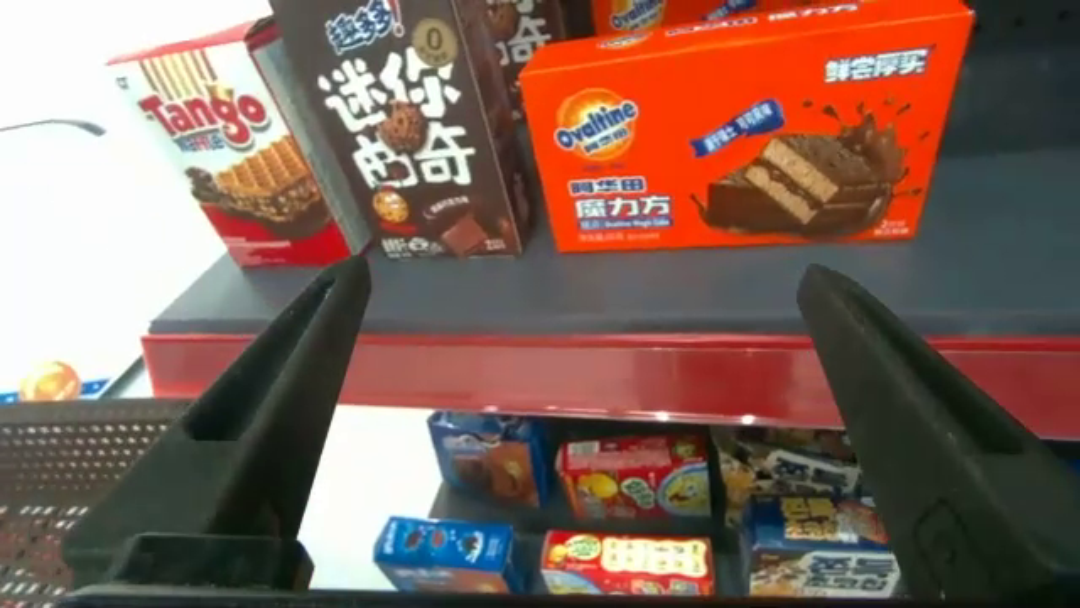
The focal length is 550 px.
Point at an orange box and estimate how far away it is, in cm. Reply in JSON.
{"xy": [736, 132], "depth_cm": 24.3}
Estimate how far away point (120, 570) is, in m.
0.060
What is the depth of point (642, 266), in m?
0.285
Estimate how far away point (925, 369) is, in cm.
9.2
